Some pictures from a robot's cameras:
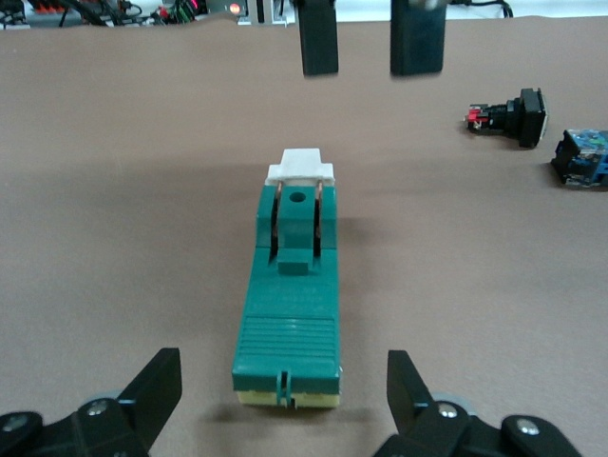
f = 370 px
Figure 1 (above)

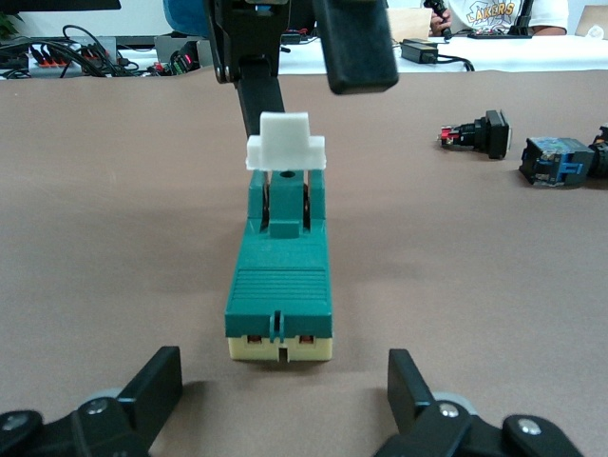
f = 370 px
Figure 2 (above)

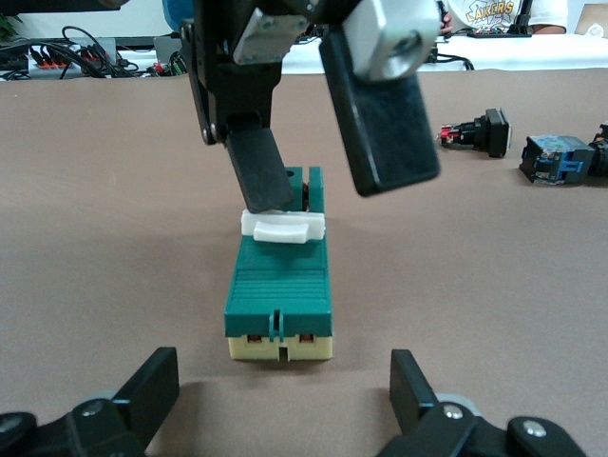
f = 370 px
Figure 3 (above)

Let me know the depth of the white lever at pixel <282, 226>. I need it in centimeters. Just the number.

16.8

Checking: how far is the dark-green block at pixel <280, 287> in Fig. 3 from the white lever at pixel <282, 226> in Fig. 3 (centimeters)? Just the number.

2.9

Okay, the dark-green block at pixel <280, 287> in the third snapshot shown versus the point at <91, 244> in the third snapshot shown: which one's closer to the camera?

dark-green block at pixel <280, 287> in the third snapshot shown

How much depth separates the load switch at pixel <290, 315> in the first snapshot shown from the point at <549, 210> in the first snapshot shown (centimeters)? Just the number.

9.7

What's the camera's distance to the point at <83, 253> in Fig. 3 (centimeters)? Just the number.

22.7

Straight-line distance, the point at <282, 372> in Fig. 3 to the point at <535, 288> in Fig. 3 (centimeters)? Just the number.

14.3

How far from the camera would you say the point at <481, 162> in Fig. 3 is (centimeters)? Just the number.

34.0

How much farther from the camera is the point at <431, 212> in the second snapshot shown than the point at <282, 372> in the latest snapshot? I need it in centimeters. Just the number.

11.1

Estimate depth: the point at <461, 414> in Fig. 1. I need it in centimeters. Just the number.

10.4

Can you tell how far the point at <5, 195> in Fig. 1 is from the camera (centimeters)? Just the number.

27.9

